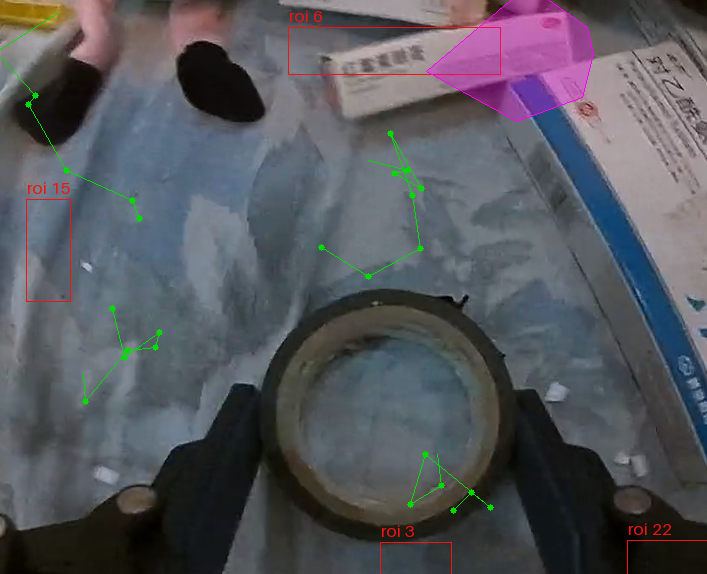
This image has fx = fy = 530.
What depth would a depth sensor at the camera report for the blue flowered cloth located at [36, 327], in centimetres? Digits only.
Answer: 13.1
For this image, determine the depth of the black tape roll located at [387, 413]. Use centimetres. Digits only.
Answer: 12.3
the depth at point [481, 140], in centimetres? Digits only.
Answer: 14.4
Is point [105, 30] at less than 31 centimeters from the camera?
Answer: Yep.
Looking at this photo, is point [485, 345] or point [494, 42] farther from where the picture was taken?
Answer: point [494, 42]
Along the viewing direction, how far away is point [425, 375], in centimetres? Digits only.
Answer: 12.6
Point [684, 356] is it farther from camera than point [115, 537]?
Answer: Yep.
